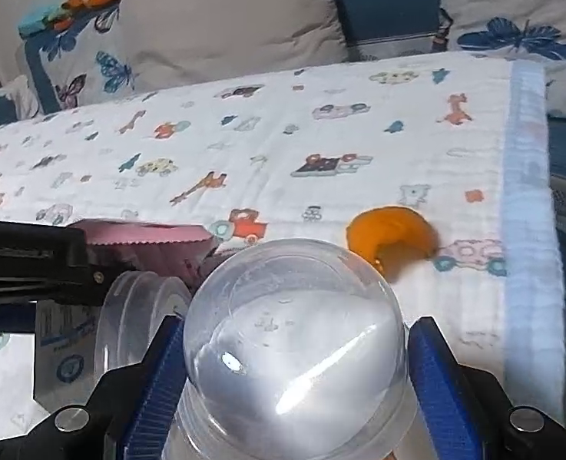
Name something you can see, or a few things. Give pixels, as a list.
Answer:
- clear plastic bottle (294, 362)
- clear plastic cup (132, 310)

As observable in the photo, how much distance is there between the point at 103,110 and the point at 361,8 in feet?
2.514

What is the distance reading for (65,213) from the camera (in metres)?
0.419

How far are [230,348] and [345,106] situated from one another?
0.344 m

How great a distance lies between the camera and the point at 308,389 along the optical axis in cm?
11.3

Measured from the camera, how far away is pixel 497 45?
2.944 ft

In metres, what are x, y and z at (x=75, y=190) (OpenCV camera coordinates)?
(-0.211, -0.039, 0.449)

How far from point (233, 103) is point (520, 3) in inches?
29.55

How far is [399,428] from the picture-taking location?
4.52 inches

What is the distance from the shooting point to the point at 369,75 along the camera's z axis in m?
0.463

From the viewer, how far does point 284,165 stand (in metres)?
0.374

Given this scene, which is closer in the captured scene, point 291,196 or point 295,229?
point 295,229

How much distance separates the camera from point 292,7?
1055mm

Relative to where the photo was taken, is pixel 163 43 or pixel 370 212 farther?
pixel 163 43

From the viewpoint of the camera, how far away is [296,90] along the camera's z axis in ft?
1.583

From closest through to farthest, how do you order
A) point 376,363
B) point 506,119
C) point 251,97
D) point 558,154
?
point 376,363, point 506,119, point 251,97, point 558,154

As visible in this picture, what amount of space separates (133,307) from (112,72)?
1.327 meters

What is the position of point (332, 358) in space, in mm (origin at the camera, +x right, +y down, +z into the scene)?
(12, 32, 114)
